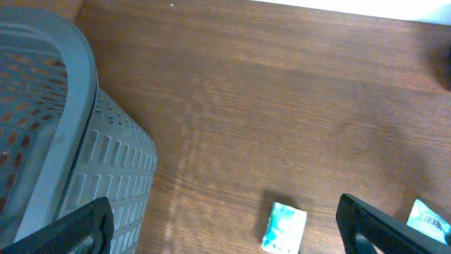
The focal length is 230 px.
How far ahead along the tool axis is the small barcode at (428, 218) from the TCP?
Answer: about 18.9 cm
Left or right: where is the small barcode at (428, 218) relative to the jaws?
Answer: right
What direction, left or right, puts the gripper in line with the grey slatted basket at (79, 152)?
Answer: left
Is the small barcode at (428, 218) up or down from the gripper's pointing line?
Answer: down
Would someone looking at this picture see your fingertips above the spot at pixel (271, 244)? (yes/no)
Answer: yes
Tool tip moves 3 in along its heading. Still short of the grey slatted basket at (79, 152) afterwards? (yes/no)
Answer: no
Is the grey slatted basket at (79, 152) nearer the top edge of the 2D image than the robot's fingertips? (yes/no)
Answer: yes
